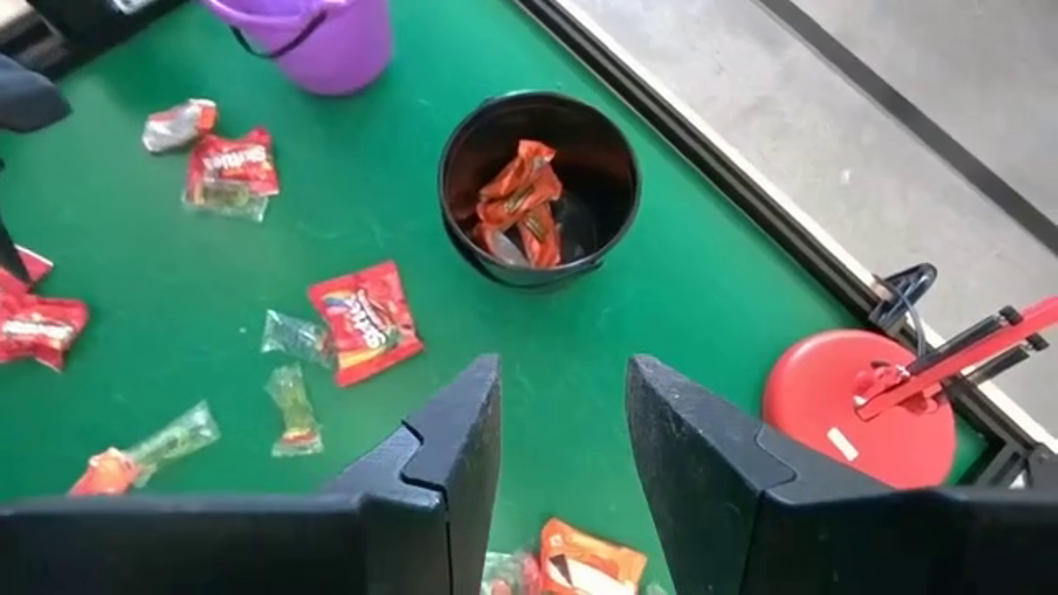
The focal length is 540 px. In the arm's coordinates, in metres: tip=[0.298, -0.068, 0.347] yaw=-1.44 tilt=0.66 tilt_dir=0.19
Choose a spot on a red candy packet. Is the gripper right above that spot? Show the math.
Red candy packet: at (357, 299)
Where the gripper would land: (558, 443)
Gap right in the image ≈ -0.173 m
Gap up in the image ≈ 0.121 m
Image right, in the arm's axes = (cos(yaw), sin(yaw)) = (cos(-1.44), sin(-1.44)) = (0.130, -0.991)
Image up, in the arm's axes = (-sin(yaw), cos(yaw)) = (0.991, 0.130)
Move = gap right × image right + gap up × image up = -0.173 × (0.130, -0.991) + 0.121 × (0.991, 0.130) = (0.097, 0.187) m
New position = tip + move = (0.298, -0.068) + (0.097, 0.187) = (0.395, 0.119) m
Length of the move = √(0.097² + 0.187²) = 0.211 m
Lined up (within 0.02 m)? 0.211 ≥ 0.02, so no
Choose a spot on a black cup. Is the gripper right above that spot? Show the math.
Black cup: at (541, 116)
Where the gripper would land: (558, 443)
Gap right in the image ≈ -0.010 m
Gap up in the image ≈ 0.245 m
Image right, in the arm's axes = (cos(yaw), sin(yaw)) = (cos(-1.44), sin(-1.44)) = (0.130, -0.991)
Image up, in the arm's axes = (-sin(yaw), cos(yaw)) = (0.991, 0.130)
Move = gap right × image right + gap up × image up = -0.010 × (0.130, -0.991) + 0.245 × (0.991, 0.130) = (0.241, 0.042) m
New position = tip + move = (0.298, -0.068) + (0.241, 0.042) = (0.539, -0.026) m
Length of the move = √(0.241² + 0.042²) = 0.245 m
Lined up (within 0.02 m)? 0.245 ≥ 0.02, so no
